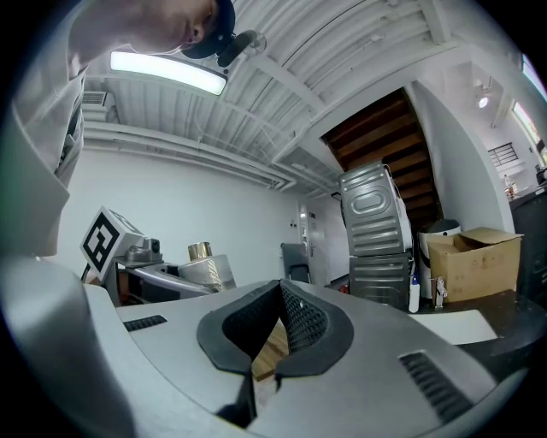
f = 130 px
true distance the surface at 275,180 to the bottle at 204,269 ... 7.7 feet
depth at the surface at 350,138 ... 4.9 feet
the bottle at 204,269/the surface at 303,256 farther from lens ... the surface at 303,256
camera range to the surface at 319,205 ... 11.2 feet
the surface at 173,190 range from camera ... 4.9 feet
